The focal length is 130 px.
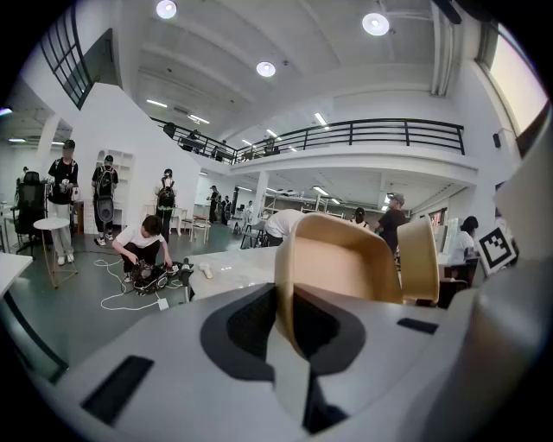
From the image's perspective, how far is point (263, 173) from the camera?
13.281 ft

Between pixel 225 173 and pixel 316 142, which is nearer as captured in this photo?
pixel 316 142

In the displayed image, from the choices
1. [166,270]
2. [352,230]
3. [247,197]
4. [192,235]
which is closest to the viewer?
[352,230]

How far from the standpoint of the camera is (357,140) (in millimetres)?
2394

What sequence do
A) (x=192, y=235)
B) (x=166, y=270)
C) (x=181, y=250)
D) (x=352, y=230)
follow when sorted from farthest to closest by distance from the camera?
(x=192, y=235) > (x=181, y=250) > (x=166, y=270) > (x=352, y=230)

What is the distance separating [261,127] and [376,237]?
622.3cm

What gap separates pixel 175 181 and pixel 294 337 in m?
3.98

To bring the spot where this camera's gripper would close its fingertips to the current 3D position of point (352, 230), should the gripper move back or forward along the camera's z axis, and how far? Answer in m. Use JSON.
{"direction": "forward", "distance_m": 0.039}

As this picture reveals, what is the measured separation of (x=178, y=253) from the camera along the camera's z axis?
2.06m

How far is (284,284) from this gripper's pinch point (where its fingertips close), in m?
0.02

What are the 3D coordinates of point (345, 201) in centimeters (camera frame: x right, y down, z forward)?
(304.4, -91.8, 553.2)

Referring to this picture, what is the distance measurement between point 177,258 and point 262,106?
17.905 feet

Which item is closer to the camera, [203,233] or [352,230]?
[352,230]

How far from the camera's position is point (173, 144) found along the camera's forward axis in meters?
2.50

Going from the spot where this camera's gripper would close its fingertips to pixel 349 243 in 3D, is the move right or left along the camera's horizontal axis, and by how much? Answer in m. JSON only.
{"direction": "right", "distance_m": 0.086}

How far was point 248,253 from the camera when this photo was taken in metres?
1.08

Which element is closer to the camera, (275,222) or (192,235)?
(275,222)

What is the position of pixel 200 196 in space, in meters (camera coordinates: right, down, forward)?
(-3.064, -1.007, 4.697)

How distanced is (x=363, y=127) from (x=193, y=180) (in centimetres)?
453.5

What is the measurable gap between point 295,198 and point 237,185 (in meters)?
3.42

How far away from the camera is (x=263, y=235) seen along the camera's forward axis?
3.18 meters

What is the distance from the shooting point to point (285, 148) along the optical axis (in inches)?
150.78

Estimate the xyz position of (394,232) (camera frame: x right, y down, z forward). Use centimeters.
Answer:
(148.7, 14.1, 134.7)

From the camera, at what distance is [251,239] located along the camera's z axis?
11.060ft

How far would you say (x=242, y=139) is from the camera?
219.94 inches

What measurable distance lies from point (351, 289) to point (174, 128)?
19.840 ft

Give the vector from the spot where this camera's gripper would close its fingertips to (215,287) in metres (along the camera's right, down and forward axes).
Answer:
(-0.305, 0.262, 0.437)
